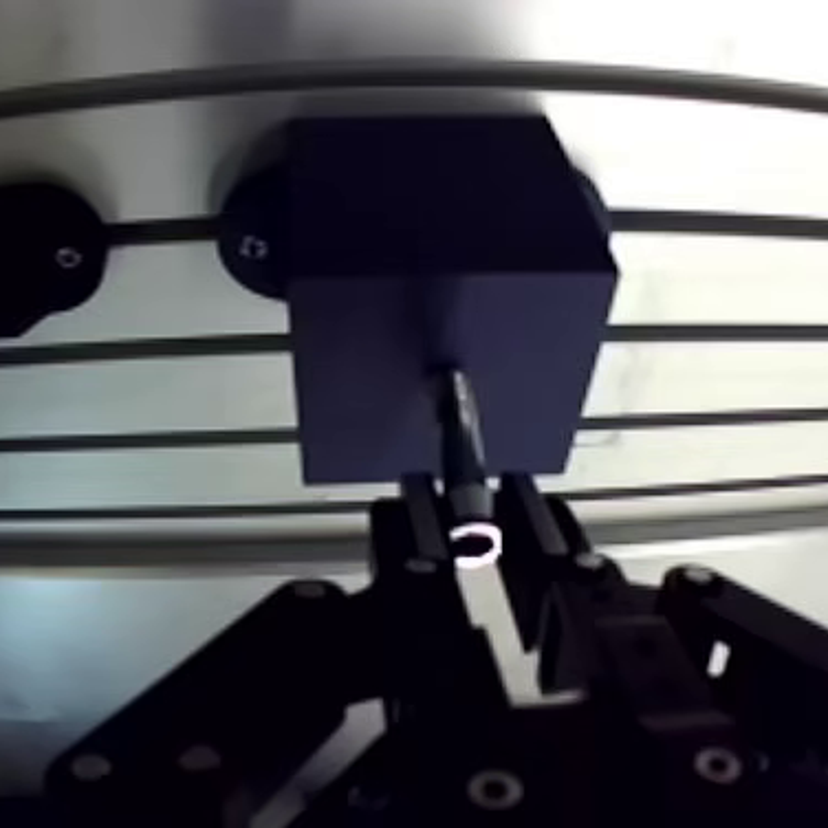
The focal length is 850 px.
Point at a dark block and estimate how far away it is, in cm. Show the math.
Position in the image: (448, 241)
Edges: (290, 301), (611, 294)
Apparent span = sqrt((611 - 290)^2 + (301 - 294)^2) = 321 px
Physical span ≈ 7.2 cm
Distance = focal length * physical span / apparent span = 850 * 7.2 / 321 = 19.1 cm
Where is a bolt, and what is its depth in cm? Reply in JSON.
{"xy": [714, 763], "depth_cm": 8.0}
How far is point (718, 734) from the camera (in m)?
0.084
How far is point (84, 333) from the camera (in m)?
0.284
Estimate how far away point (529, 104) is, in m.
0.219
